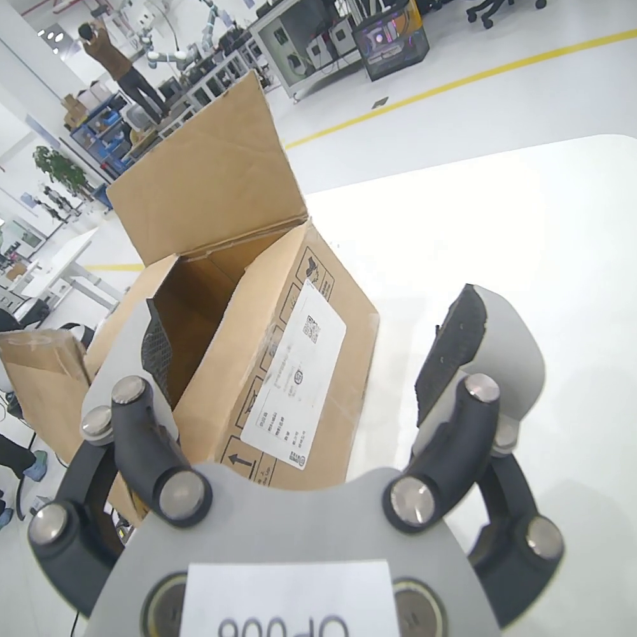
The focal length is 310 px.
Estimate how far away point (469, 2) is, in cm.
250.6
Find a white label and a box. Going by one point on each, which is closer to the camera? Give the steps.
White label: at (282, 420), depth ~ 21.4 cm
Box: at (212, 210), depth ~ 30.9 cm
Depths: 21.4 < 30.9
Closer to the camera: white label
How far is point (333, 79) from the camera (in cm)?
329.5
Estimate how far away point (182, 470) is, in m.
0.063
